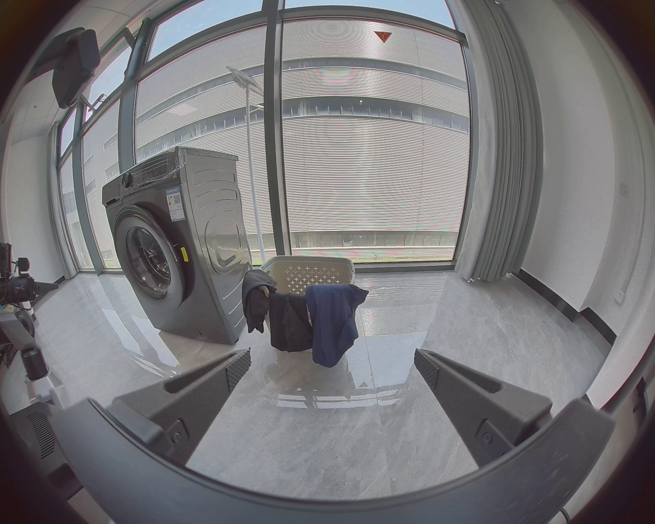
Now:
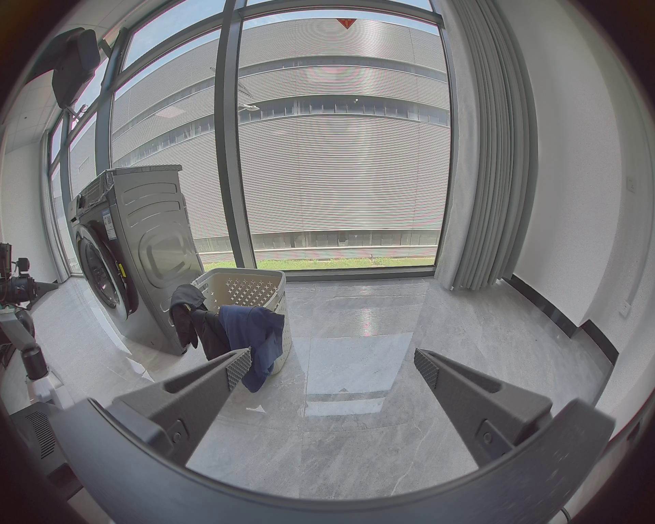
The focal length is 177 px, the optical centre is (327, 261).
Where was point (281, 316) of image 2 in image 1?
[365, 292]
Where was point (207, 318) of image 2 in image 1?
[290, 298]
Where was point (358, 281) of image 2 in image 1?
[389, 273]
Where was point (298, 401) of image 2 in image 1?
[365, 373]
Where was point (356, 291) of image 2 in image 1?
[387, 282]
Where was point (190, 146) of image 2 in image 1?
[231, 140]
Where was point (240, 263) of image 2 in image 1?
[281, 255]
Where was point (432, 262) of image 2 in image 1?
[450, 257]
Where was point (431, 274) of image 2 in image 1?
[451, 268]
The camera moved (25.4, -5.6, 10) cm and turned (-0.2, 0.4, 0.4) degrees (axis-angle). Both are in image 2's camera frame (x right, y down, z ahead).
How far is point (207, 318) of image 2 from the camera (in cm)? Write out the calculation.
Same point in image 1: (290, 298)
Lens distortion: too large to triangulate
Estimated depth ≈ 48.2 cm
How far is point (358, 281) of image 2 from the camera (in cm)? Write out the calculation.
Same point in image 1: (389, 273)
Lens distortion: small
With the camera's turn undone = (389, 273) rotated by (0.2, -0.4, -0.4) degrees = (388, 272)
Parallax in x = 388 - 358 = 30 px
Pixels from centre = 388 - 327 = 61 px
Depth = (focal length × move right - pixels from centre × move ahead) / parallax = (177 × 25.4 - 61 × 10) / 30 = (4495.8 - 610) / 30 = 3885.8 / 30 = 129.5 cm
